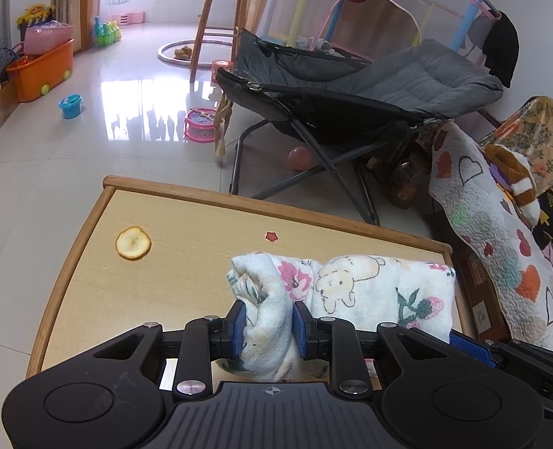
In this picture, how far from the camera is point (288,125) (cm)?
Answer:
67.9
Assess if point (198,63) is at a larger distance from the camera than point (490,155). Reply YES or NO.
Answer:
YES
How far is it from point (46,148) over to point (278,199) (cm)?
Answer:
113.9
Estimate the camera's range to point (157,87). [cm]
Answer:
144.6
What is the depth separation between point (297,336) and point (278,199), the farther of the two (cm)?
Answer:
89.3
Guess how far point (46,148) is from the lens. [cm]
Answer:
94.1
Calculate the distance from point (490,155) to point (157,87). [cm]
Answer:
181.8
